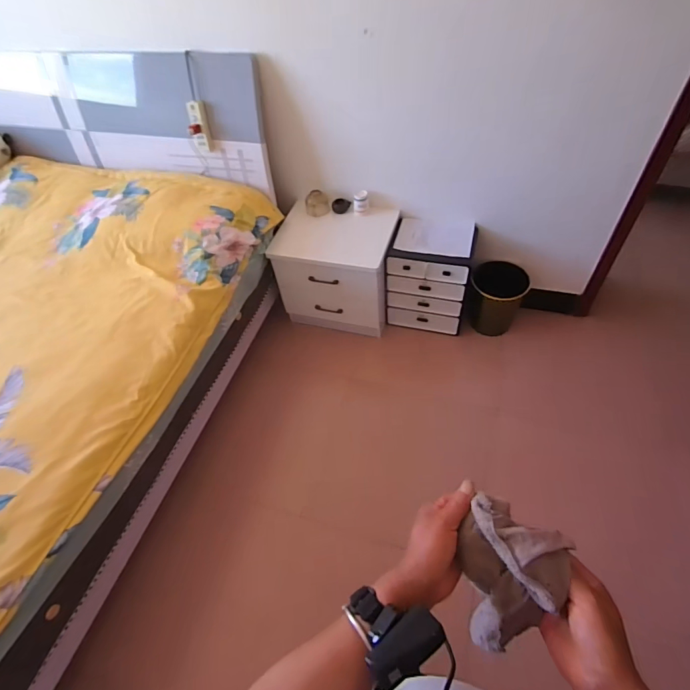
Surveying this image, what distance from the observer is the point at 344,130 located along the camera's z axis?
1.721 m

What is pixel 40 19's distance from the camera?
67.36 inches

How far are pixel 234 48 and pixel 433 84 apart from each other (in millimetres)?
825

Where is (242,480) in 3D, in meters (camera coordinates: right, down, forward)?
(-0.379, 0.502, 1.525)

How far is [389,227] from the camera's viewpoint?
1690 millimetres

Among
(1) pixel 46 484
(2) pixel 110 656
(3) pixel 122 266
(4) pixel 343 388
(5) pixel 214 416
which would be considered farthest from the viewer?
(4) pixel 343 388

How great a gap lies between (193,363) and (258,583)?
2.538ft

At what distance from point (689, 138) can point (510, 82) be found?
1.357 metres

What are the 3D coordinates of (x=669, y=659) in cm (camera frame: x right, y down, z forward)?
(124.7, 120.6, 158.1)

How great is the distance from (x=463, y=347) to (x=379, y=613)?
175.0cm

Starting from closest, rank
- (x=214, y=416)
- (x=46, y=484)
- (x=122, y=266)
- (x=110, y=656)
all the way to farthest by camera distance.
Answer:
(x=46, y=484), (x=110, y=656), (x=122, y=266), (x=214, y=416)

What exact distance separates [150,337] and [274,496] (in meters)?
0.705

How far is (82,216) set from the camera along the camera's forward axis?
1.679 meters

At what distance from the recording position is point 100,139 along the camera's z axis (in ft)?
5.953

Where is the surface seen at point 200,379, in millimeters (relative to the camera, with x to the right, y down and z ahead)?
(-503, 119, 1430)

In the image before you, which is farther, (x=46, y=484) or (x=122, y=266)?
(x=122, y=266)

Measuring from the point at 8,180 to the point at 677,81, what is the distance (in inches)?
99.97

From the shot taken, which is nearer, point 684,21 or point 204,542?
point 684,21

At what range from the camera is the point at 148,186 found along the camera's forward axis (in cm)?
167.5

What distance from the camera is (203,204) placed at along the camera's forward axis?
62.63 inches

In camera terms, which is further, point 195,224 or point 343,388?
point 343,388

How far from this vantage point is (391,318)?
1.930 m

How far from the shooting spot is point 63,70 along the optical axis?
5.856 feet
